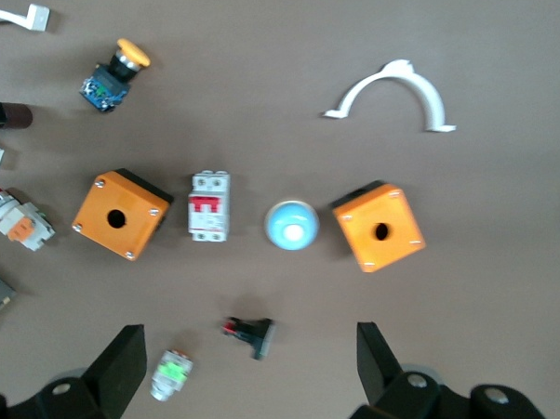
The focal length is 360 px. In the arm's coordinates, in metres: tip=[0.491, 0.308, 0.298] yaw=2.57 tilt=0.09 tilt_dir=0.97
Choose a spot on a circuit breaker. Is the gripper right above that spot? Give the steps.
Circuit breaker: at (209, 197)
Where the gripper would land: (264, 198)
Gap right in the image ≈ -0.057 m
Gap up in the image ≈ 0.016 m
Image right, in the arm's axes = (cos(yaw), sin(yaw)) = (cos(2.57), sin(2.57)) = (-0.841, 0.541)
Image up, in the arm's axes = (-sin(yaw), cos(yaw)) = (-0.541, -0.841)
Move = gap right * image right + gap up * image up = -0.057 * (-0.841, 0.541) + 0.016 * (-0.541, -0.841) = (0.039, -0.044) m
Goal = tip + move = (0.491, 0.308) + (0.039, -0.044) = (0.530, 0.264) m
Distance to move = sqrt(0.039^2 + (-0.044)^2) = 0.059 m
Lined up (within 0.02 m)? 0.059 >= 0.02, so no
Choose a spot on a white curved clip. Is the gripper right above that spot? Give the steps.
White curved clip: at (399, 70)
Where the gripper would land: (264, 198)
Gap right in the image ≈ 0.158 m
Gap up in the image ≈ 0.153 m
Image right, in the arm's axes = (cos(yaw), sin(yaw)) = (cos(2.57), sin(2.57)) = (-0.841, 0.541)
Image up, in the arm's axes = (-sin(yaw), cos(yaw)) = (-0.541, -0.841)
Move = gap right * image right + gap up * image up = 0.158 * (-0.841, 0.541) + 0.153 * (-0.541, -0.841) = (-0.216, -0.043) m
Goal = tip + move = (0.491, 0.308) + (-0.216, -0.043) = (0.275, 0.265) m
Distance to move = sqrt((-0.216)^2 + (-0.043)^2) = 0.220 m
Lined up (within 0.02 m)? 0.220 >= 0.02, so no
